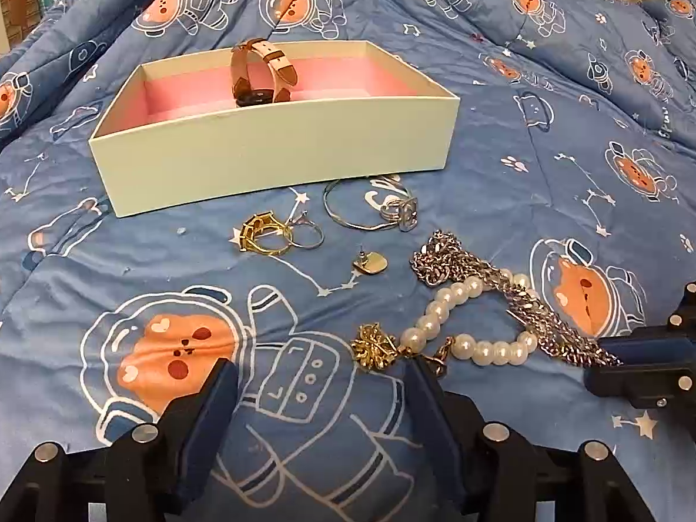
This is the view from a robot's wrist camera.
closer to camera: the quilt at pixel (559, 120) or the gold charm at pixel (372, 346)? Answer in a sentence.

Of the quilt at pixel (559, 120) and the gold charm at pixel (372, 346), the one in front from the camera's view is the gold charm.

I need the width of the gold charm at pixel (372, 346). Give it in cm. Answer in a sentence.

In reality, the gold charm at pixel (372, 346) is 1.7 cm wide.

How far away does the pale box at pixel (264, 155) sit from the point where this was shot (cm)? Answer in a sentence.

The camera is separated from the pale box at pixel (264, 155) by 17.5 cm.

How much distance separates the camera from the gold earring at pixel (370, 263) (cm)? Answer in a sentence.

In this image, the depth of the gold earring at pixel (370, 263) is roughly 16.0 cm.

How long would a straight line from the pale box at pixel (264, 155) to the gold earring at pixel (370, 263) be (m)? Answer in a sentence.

The vector from the pale box at pixel (264, 155) to the gold earring at pixel (370, 263) has a length of 0.076 m.

